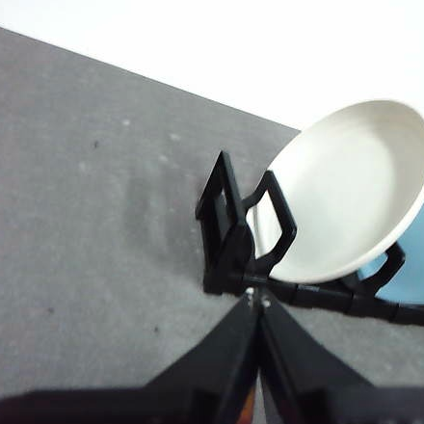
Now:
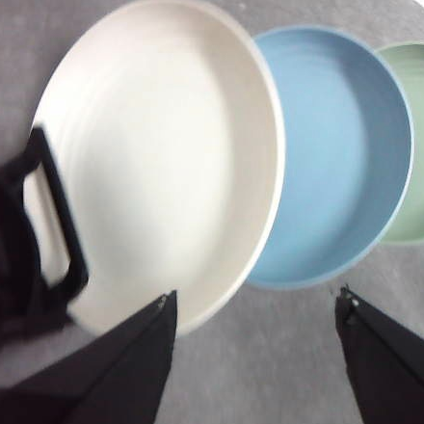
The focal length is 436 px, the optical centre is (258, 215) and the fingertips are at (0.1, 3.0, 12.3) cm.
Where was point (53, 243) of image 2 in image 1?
[267, 236]
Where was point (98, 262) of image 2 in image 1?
[293, 253]
